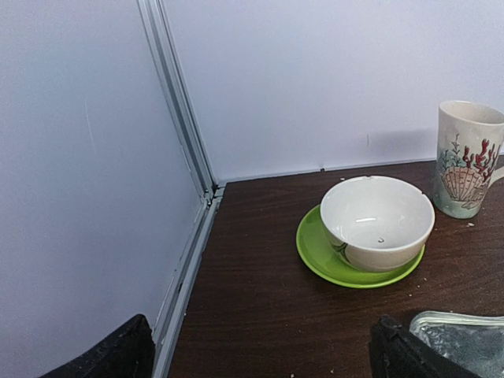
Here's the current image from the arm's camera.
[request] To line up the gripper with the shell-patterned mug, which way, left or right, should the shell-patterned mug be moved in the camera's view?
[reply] Left.
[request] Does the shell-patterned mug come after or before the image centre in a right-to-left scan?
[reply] Before.
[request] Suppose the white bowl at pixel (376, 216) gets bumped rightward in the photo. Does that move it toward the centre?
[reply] No.
